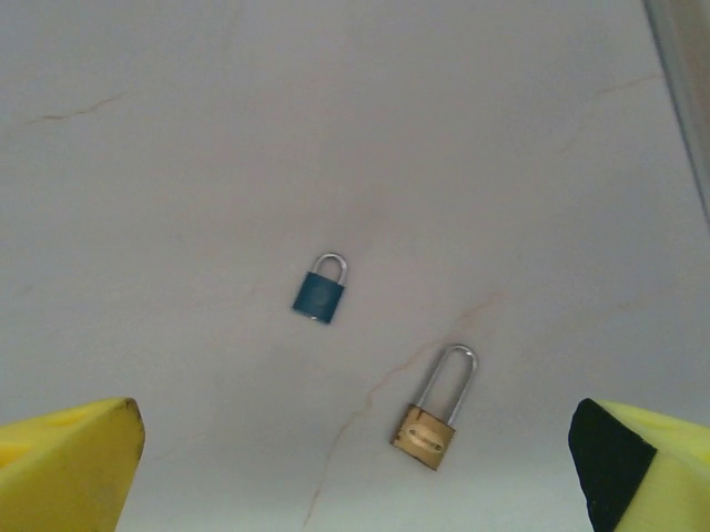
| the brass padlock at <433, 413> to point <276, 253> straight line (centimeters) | 13.6 |
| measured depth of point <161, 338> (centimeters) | 24.6 |
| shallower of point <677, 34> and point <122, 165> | point <122, 165> |
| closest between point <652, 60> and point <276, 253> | point <276, 253> |
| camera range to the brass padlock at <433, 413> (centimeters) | 26.2 |
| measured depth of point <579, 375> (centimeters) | 28.2 |
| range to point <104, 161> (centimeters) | 26.3 |
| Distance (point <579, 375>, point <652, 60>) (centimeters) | 26.8 |
